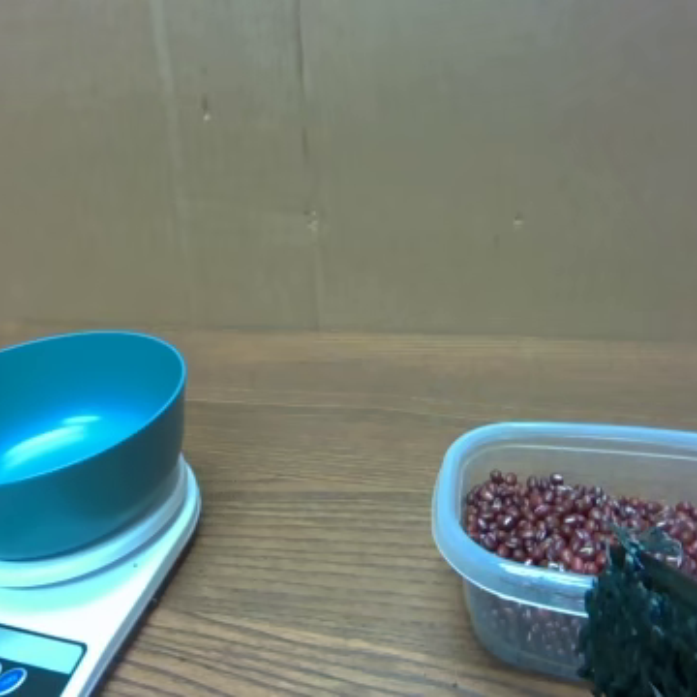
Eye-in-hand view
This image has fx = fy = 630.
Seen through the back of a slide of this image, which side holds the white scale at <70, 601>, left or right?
right
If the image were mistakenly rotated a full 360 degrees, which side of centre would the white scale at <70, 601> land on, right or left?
left
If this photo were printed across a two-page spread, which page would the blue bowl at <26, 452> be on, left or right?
left
